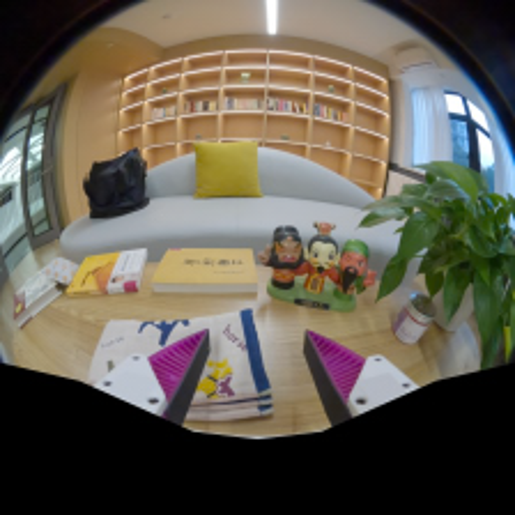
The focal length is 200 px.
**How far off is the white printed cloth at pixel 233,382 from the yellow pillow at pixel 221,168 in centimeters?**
112.7 centimeters

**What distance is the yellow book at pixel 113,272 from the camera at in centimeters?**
35.9 centimeters

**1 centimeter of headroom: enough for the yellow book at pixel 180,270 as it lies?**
no

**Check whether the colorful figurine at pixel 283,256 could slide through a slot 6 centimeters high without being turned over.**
no

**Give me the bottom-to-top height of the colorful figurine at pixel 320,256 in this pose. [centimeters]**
12.7 centimeters

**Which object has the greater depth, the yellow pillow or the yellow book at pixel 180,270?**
the yellow pillow

